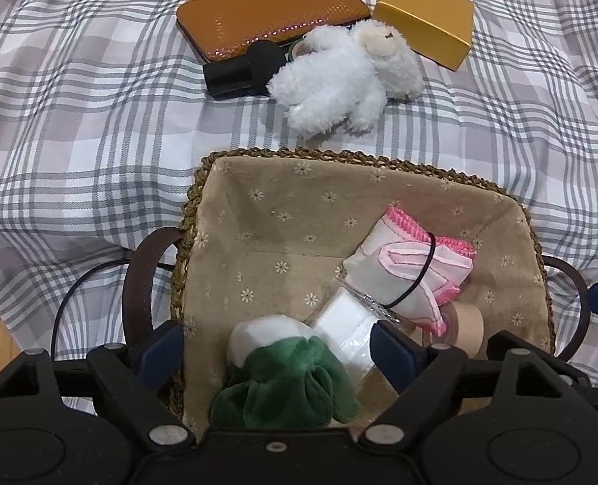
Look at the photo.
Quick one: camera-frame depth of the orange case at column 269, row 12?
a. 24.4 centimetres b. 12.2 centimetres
a

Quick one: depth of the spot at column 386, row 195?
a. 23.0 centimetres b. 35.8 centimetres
a

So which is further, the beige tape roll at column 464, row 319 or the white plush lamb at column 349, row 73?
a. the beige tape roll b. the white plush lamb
a

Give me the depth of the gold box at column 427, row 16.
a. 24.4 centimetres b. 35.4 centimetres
a

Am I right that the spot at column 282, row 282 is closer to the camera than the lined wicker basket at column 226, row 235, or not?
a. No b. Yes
a

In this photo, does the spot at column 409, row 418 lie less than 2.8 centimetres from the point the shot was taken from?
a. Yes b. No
b

